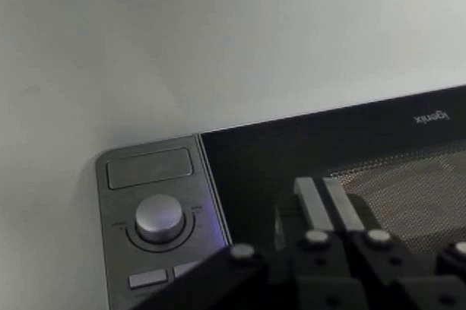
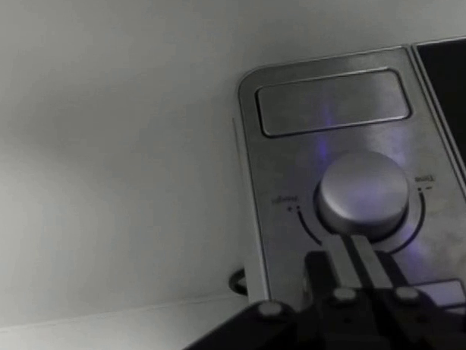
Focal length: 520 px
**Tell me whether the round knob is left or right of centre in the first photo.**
left

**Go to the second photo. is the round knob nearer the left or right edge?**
right

